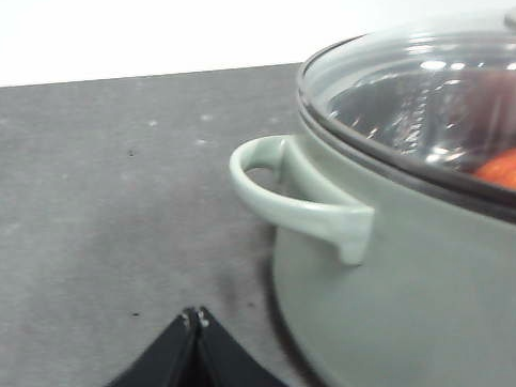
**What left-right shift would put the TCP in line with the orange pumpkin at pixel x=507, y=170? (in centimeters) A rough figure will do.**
right: 15 centimeters

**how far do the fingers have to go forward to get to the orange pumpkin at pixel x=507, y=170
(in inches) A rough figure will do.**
around 4 inches

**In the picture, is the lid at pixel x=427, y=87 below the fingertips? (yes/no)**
no

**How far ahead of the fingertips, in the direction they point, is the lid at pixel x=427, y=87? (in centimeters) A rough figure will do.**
around 19 centimeters

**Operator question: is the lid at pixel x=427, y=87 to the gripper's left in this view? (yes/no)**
no

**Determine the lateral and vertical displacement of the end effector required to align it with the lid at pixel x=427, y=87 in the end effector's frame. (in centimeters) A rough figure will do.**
right: 14 centimeters, up: 5 centimeters

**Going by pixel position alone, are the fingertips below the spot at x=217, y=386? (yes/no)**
no

